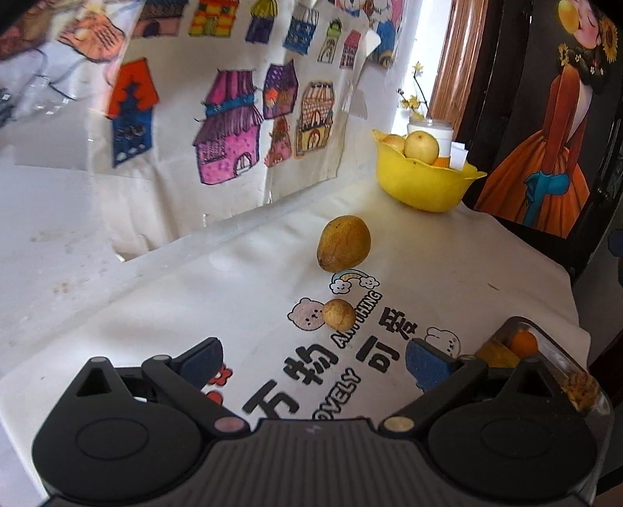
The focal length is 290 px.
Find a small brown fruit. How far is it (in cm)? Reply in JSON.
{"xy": [339, 319], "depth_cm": 23.6}
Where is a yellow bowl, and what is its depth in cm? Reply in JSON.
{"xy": [425, 185], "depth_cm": 42.8}
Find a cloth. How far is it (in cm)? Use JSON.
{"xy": [241, 273], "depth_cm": 28.3}
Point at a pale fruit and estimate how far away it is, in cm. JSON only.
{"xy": [421, 146], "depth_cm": 37.9}
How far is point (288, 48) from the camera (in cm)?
23.2
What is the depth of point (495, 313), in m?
0.305
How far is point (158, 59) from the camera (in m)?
0.145
